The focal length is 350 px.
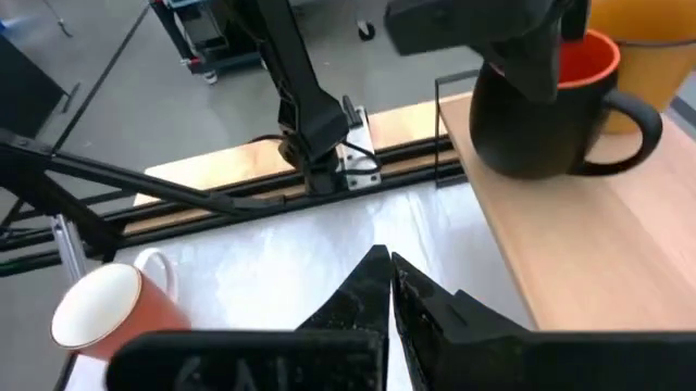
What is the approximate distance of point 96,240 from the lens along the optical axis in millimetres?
532

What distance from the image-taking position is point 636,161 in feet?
0.830

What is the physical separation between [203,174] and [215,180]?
1.43 inches

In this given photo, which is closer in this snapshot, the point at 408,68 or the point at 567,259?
the point at 567,259

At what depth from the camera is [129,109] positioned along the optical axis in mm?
2567

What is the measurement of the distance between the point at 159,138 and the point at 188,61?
0.653m

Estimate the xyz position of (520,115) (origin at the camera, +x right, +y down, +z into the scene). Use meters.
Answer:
(0.126, -0.061, 0.260)

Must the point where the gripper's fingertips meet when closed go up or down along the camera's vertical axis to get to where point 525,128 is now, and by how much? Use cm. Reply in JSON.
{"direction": "up", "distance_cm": 7.1}

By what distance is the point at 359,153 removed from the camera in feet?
1.827

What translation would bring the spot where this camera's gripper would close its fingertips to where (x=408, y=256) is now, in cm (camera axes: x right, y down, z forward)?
(6.6, 5.8, 35.0)

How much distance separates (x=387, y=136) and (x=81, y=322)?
0.470 m

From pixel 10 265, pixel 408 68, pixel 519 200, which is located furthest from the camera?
pixel 408 68

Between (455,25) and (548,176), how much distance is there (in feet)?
0.739

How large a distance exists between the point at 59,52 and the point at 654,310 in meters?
4.806

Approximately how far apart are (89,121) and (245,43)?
1287 mm

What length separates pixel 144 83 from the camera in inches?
109.38

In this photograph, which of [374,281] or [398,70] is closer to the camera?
[374,281]

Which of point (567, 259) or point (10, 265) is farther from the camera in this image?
point (10, 265)

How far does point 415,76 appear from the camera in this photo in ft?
6.914

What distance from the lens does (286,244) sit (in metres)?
0.508

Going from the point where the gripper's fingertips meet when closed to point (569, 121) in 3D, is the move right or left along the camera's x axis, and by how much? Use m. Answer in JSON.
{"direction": "right", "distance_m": 0.148}

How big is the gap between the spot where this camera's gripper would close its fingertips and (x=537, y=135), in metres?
0.213

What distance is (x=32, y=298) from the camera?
162.9cm

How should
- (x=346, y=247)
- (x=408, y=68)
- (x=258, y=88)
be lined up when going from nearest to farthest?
1. (x=346, y=247)
2. (x=408, y=68)
3. (x=258, y=88)

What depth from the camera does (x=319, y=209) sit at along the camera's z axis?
53.9 cm

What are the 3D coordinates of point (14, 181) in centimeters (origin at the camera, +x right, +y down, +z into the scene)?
(-40.9, -2.0, 42.7)

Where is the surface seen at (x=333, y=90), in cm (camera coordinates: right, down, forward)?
(-10.0, -66.4, 218.4)
